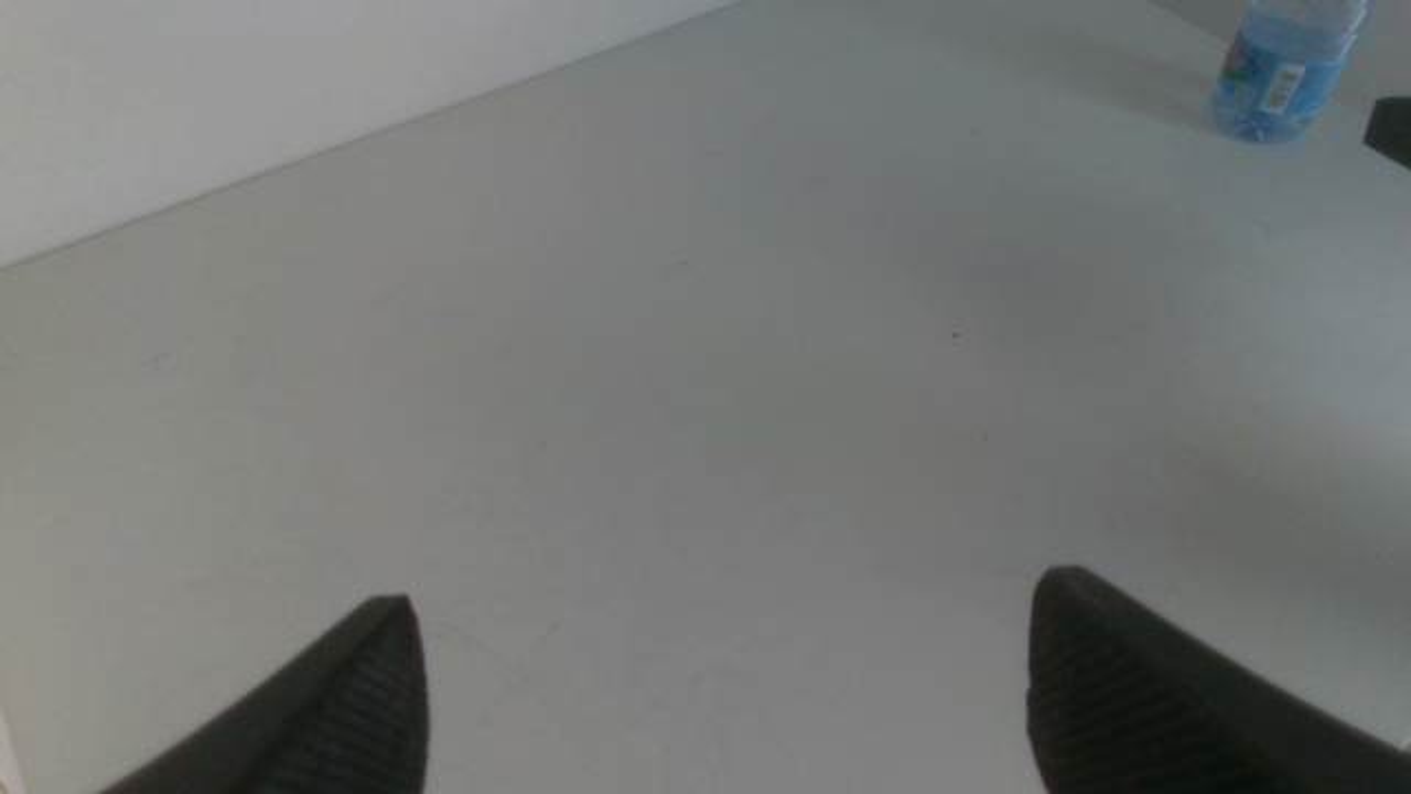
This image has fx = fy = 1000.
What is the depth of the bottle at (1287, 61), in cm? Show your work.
Real size ≈ 6.3 cm
Edges: (1235, 38), (1335, 83)
Size in pixels = √((1335 − 1235)² + (83 − 38)²) = 110 px
Distance = focal length × real size ÷ size in pixels = 1000 × 6.3 ÷ 110 = 57.3 cm
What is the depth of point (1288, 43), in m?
0.578
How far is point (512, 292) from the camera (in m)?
0.555
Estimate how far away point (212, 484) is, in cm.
46.4
